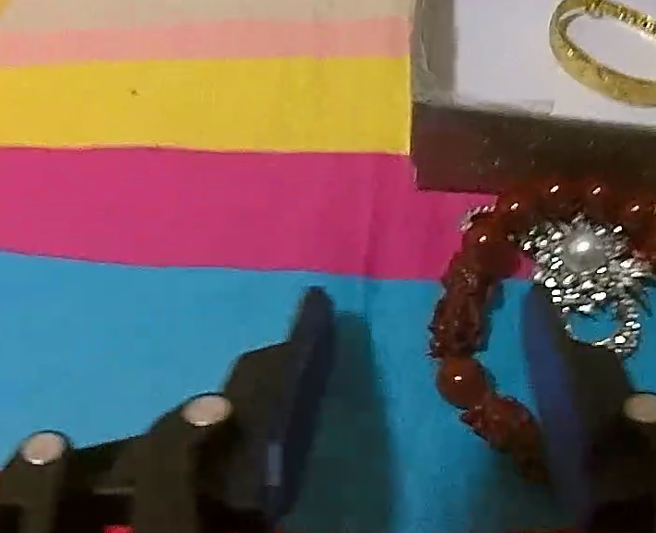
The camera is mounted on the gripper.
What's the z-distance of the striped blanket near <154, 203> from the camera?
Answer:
0.166 m
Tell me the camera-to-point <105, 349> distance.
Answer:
0.141 m
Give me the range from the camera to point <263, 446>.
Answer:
0.083 m
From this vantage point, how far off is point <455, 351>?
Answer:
0.128 m
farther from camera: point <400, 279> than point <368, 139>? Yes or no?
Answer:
No
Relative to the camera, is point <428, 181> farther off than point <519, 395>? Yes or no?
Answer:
Yes
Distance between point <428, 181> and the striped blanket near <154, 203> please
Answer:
0.082 m
